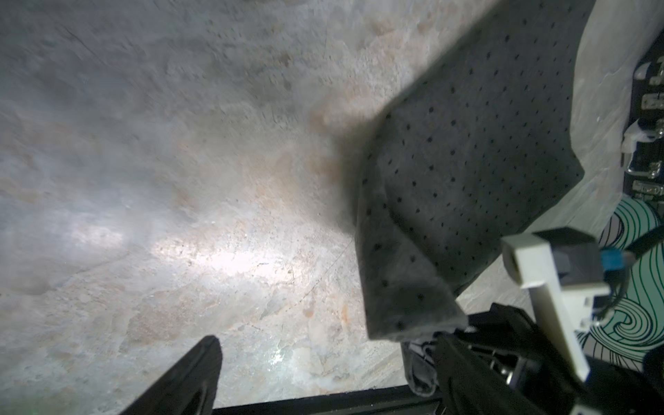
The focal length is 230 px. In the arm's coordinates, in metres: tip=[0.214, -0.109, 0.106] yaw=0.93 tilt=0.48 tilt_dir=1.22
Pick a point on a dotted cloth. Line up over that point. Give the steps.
Dotted cloth: at (471, 160)
Going straight down, the gripper lands at: (271, 240)
Gap right in the image ≈ 0.210 m
Gap up in the image ≈ 0.044 m
Image right, in the arm's axes = (cos(yaw), sin(yaw)) = (cos(0.93), sin(0.93)) = (0.598, 0.802)
Image up, in the arm's axes = (-sin(yaw), cos(yaw)) = (-0.802, 0.598)
Move = gap right * image right + gap up * image up = 0.210 * (0.598, 0.802) + 0.044 * (-0.802, 0.598) = (0.090, 0.195) m
Goal = tip + move = (0.214, -0.109) + (0.090, 0.195) = (0.304, 0.086) m
Distance to move = sqrt(0.090^2 + 0.195^2) = 0.215 m
Lined up to begin with (within 0.02 m)? 0.215 >= 0.02, so no
